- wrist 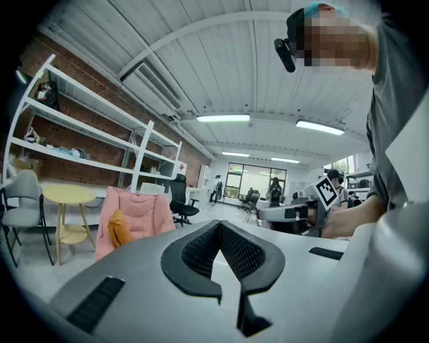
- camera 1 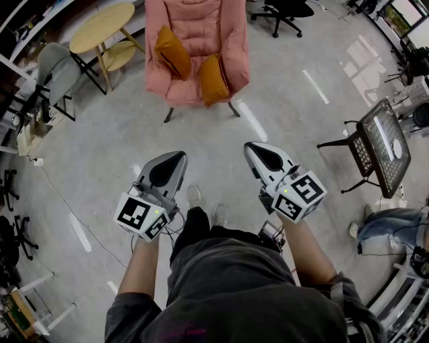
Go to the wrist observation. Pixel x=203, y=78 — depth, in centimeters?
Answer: 149 cm.
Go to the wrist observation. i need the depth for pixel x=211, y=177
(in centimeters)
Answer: 560 cm.
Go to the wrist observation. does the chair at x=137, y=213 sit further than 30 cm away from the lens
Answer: Yes.
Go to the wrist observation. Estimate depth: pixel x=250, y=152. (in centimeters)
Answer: 469 cm.
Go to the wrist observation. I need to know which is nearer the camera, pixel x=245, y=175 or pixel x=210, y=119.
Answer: Pixel x=210, y=119.
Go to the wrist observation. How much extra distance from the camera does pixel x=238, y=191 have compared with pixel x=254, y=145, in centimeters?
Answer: 125 cm.
